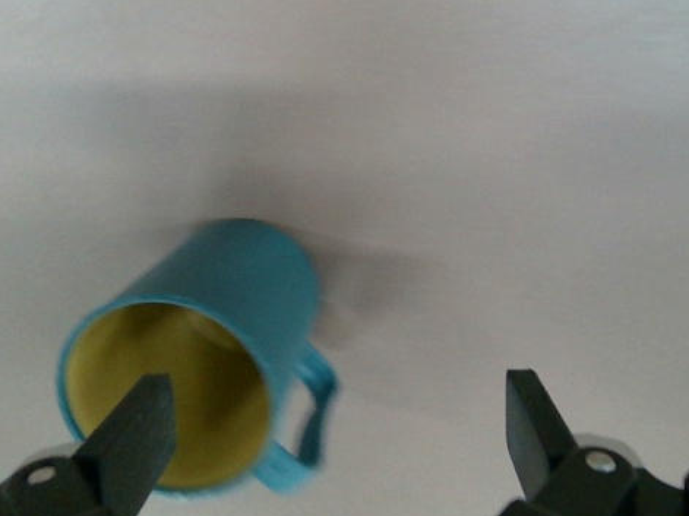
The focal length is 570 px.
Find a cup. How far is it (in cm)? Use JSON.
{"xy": [220, 316], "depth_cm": 19.2}
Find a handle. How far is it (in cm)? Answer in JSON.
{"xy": [284, 472], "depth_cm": 23.8}
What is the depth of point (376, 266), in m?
0.286
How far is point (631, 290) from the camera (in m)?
0.279
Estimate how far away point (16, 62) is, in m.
0.271
